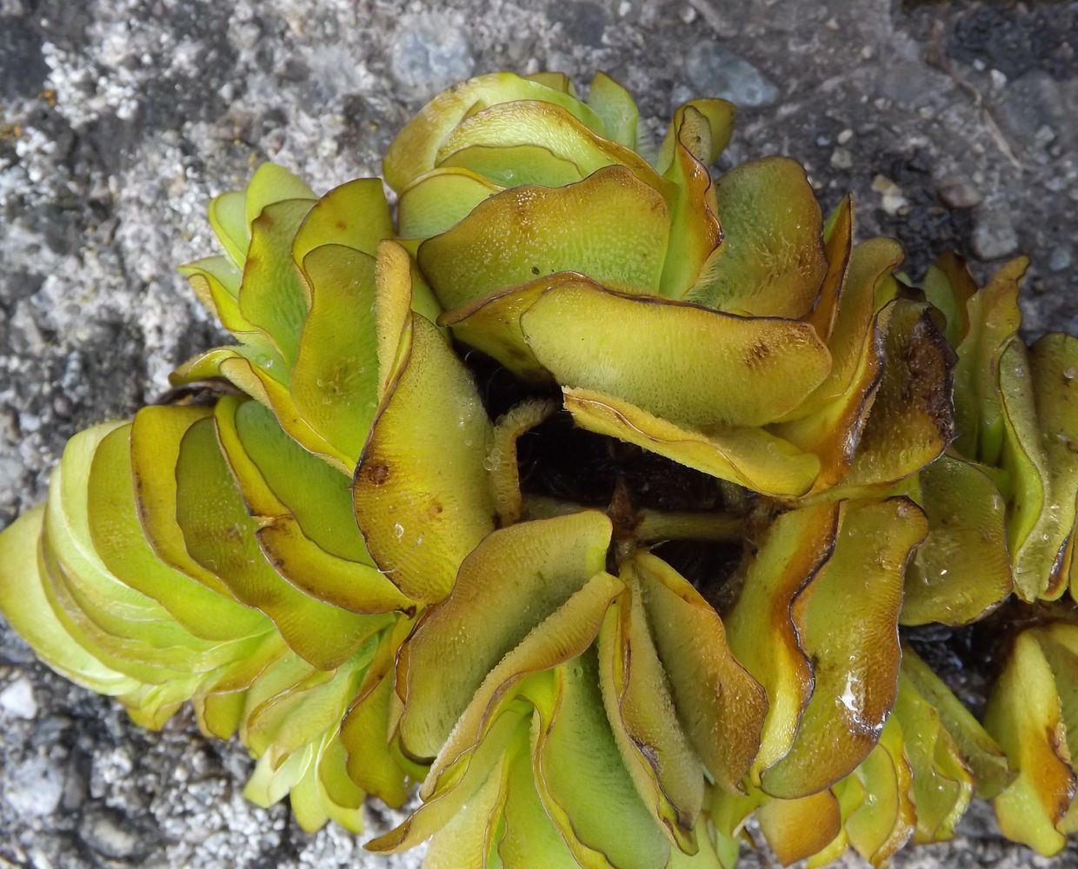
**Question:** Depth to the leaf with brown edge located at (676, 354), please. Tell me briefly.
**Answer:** About 12 centimetres from the camera.

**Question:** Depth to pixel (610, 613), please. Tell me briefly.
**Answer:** About 12 centimetres from the camera.

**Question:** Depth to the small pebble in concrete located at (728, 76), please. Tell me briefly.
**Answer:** About 16 centimetres from the camera.

